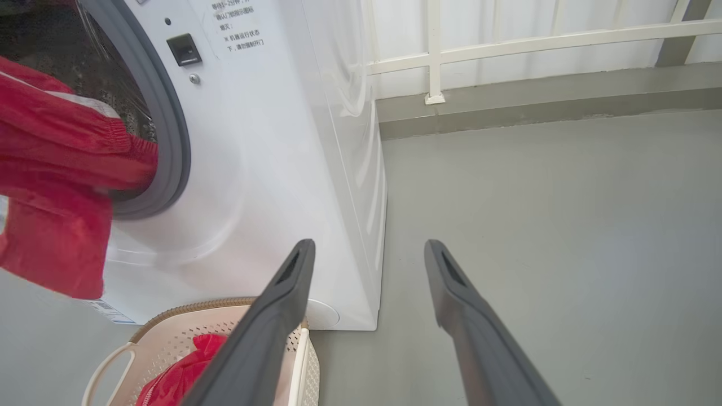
Ranking pixel [430, 137] and pixel [443, 200] by depth, the farther comes out as pixel [430, 137].
Pixel [192, 35] and pixel [655, 138] differ in depth, and the closer of them is pixel [192, 35].
Pixel [249, 167] is at a depth of 27cm.
